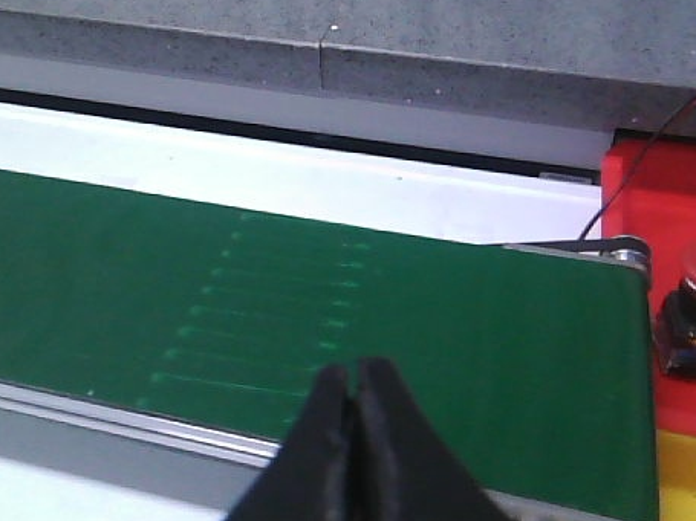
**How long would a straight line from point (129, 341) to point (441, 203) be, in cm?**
26.7 cm

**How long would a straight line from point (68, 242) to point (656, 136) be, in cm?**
37.8 cm

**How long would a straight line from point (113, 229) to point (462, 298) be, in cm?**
20.6 cm

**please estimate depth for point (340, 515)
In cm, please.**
7.8 cm

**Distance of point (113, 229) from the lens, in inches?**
17.4 in

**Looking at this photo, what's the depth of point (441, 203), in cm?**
55.9 cm

